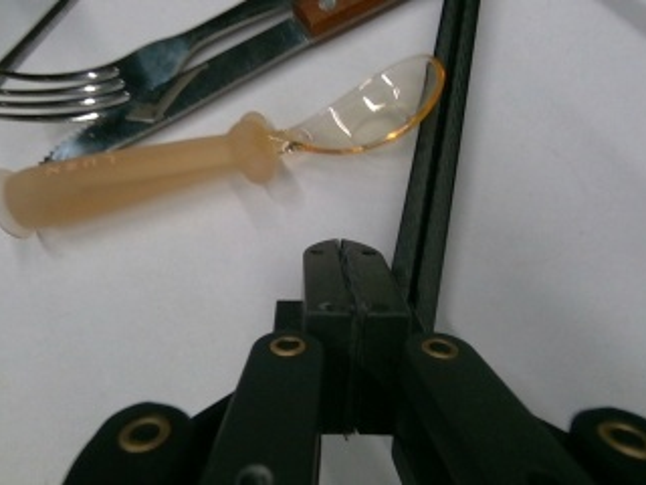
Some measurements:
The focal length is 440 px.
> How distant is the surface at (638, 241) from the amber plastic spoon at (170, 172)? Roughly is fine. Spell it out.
twelve centimetres
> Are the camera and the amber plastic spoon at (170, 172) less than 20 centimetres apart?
yes
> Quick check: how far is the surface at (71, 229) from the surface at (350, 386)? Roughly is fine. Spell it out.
ten centimetres
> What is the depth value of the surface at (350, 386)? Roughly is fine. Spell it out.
seven centimetres
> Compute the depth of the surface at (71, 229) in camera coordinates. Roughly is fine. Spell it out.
thirteen centimetres
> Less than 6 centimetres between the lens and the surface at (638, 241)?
no
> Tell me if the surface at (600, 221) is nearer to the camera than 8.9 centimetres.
no
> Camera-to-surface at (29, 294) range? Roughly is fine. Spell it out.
twelve centimetres
